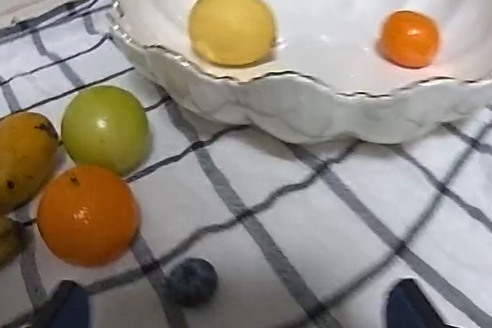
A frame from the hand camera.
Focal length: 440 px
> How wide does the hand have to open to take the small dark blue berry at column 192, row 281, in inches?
~0.9 inches
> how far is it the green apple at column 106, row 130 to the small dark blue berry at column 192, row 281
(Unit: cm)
~9.1 centimeters
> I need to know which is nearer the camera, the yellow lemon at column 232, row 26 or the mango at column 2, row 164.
The mango
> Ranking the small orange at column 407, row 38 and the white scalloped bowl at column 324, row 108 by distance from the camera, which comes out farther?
The small orange
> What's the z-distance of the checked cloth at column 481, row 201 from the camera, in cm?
~21.0 centimeters
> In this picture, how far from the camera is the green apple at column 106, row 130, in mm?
~216 millimeters
